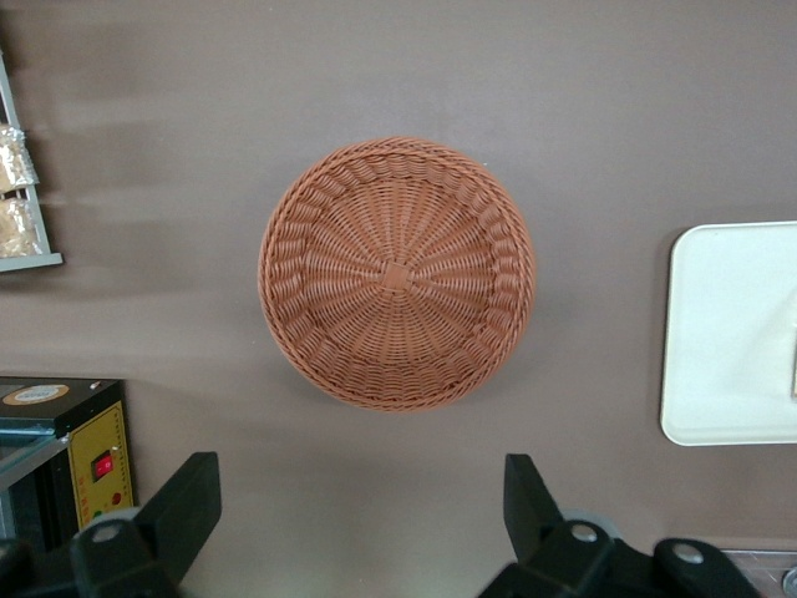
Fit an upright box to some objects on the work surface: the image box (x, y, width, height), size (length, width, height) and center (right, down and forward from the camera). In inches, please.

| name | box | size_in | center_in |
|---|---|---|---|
| round wicker basket | [259, 137, 276, 274] | [11.2, 11.1, 2.3] | [-0.1, -0.9, 21.2] |

